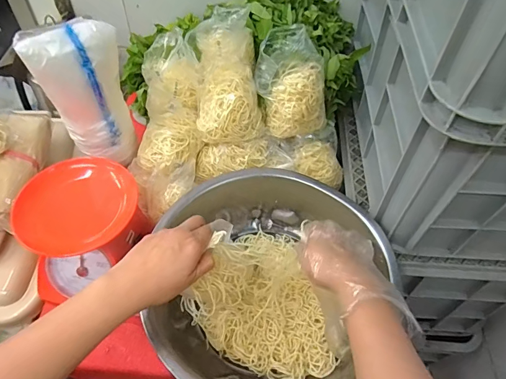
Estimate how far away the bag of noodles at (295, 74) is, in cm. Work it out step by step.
Edge pixels: (287, 26), (292, 137)
Actual size ≈ 20.6 cm
Size in pixels = √((292 - 287)² + (137 - 26)²) = 111 px
Focal length ≈ 370 px
Distance from the camera = focal length · actual size / size in pixels = 370 · 20.6 / 111 = 68.7 cm
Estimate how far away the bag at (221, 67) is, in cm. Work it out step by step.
Edge pixels: (216, 6), (233, 143)
Actual size ≈ 24.5 cm
Size in pixels = √((233 - 216)² + (143 - 6)²) = 138 px
Distance from the camera = focal length · actual size / size in pixels = 370 · 24.5 / 138 = 65.7 cm
